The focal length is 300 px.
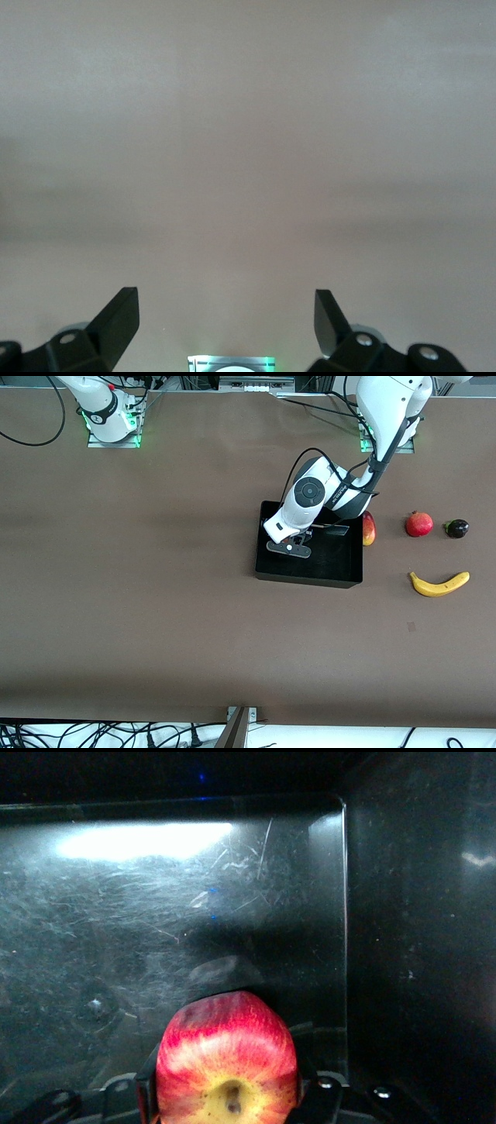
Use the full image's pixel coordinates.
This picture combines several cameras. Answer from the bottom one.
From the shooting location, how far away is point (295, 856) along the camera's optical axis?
0.167 metres

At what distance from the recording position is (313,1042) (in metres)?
0.190

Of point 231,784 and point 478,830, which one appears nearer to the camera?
point 478,830

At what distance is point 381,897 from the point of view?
0.140 metres

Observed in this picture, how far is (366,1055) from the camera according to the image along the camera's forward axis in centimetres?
16.8

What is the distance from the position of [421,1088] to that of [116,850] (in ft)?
0.601

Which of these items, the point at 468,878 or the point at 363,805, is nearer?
the point at 468,878

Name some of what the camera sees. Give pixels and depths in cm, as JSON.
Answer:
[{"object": "small round red-and-yellow apple", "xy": [227, 1061], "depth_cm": 12.3}]

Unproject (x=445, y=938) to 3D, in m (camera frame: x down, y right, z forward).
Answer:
(-0.001, 0.069, 0.106)

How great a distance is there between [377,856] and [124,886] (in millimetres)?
129

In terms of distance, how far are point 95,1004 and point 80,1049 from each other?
0.030 m

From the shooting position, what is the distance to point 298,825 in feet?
0.536

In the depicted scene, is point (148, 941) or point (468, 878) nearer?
point (468, 878)

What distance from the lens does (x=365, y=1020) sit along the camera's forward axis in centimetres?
16.6

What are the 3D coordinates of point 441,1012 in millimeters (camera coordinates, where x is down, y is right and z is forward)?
(26, 71, 111)

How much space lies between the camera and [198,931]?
0.170m

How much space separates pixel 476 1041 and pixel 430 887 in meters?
0.055

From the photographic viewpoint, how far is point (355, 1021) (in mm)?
177
